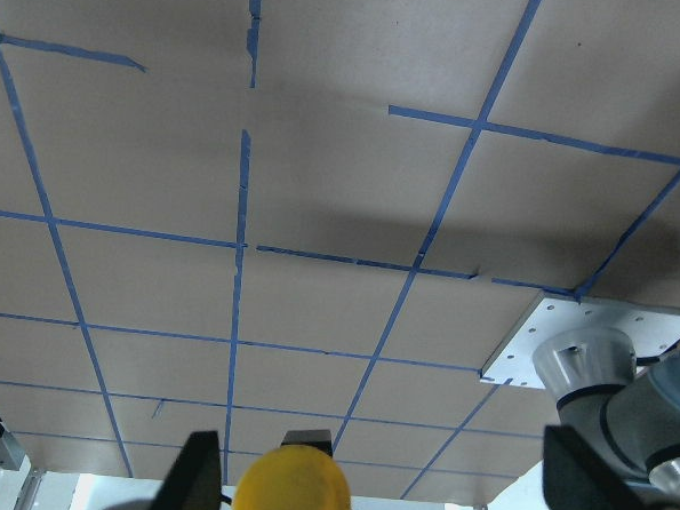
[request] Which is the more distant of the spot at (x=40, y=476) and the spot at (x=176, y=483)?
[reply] The spot at (x=40, y=476) is more distant.
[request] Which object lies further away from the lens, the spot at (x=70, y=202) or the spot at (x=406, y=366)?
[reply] The spot at (x=406, y=366) is farther.
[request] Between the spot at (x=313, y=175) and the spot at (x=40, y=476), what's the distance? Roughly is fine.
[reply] approx 1258 mm
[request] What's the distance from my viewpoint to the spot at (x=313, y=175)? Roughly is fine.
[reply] 610 mm.
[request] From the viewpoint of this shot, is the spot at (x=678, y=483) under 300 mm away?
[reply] no
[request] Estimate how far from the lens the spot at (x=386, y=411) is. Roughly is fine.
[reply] Roughly 1061 mm from the viewpoint.
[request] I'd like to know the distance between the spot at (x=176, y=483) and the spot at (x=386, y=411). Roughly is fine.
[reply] It's about 987 mm.
